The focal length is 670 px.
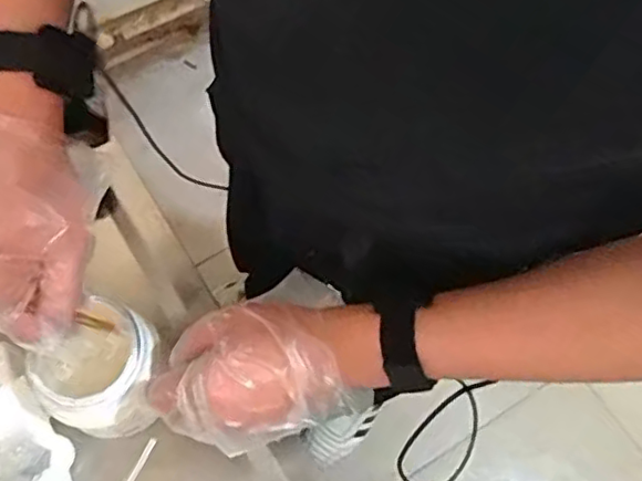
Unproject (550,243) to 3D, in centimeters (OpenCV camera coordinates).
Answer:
(13.7, 0.2, 41.0)

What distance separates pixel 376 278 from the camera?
1.399 feet

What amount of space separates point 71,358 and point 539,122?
36.5 cm

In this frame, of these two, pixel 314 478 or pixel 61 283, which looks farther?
pixel 314 478

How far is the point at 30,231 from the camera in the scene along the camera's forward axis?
35.5cm

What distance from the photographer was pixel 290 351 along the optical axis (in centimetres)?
41.7

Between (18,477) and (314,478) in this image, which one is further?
(314,478)

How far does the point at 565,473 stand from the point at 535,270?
1054 millimetres

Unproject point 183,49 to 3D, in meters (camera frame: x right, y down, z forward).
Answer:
(-0.349, -0.482, 1.662)

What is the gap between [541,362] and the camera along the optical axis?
368 millimetres

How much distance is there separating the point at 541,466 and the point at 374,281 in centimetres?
104.3

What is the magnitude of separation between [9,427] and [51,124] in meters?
0.282

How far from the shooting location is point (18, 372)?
1.751 feet

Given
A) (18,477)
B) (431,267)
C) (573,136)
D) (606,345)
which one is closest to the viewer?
(606,345)

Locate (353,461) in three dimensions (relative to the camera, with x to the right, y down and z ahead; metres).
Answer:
(0.061, 0.429, 1.309)

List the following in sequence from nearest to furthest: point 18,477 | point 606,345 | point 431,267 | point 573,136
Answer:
1. point 606,345
2. point 573,136
3. point 431,267
4. point 18,477

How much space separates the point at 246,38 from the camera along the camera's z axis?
395 mm

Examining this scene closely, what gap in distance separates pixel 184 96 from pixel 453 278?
1602mm

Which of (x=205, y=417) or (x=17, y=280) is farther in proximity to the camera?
(x=205, y=417)

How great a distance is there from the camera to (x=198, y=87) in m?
1.919

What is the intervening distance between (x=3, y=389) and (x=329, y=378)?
11.26 inches

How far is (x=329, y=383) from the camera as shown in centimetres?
41.2

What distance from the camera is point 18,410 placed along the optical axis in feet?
1.724
